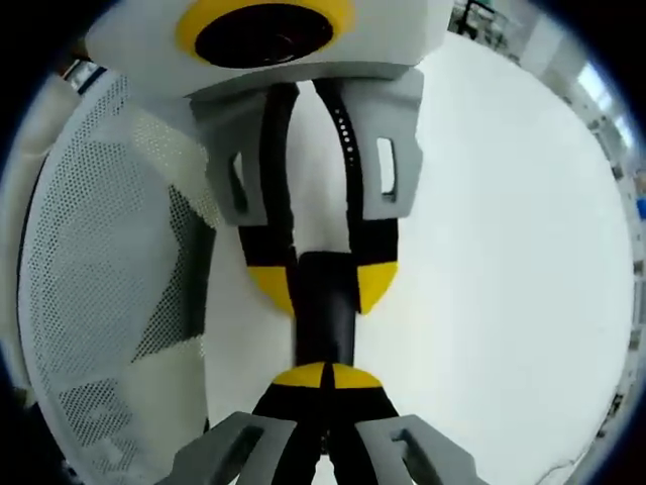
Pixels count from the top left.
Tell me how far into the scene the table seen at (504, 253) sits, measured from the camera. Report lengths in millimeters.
About 141 mm
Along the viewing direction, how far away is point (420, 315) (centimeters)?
About 14.0 cm
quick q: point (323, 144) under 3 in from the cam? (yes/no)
No
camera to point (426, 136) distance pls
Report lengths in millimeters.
About 164 mm
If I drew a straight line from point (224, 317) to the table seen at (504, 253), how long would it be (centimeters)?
About 24.3 cm
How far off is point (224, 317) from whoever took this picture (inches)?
About 5.9 in
